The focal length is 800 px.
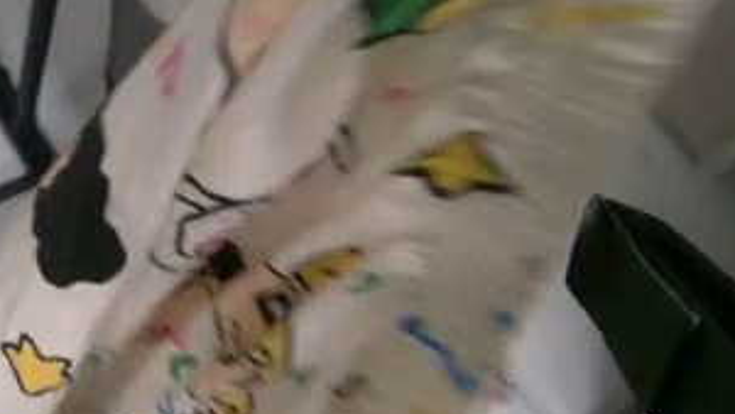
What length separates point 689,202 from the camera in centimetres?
146.5

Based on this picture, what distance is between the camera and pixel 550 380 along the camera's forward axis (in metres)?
1.142

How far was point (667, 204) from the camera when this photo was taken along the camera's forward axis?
1421 mm

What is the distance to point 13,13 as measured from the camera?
0.993 metres

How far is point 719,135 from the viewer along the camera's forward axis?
4.833 ft

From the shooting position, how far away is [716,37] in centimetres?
141.9

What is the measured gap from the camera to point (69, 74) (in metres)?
0.991
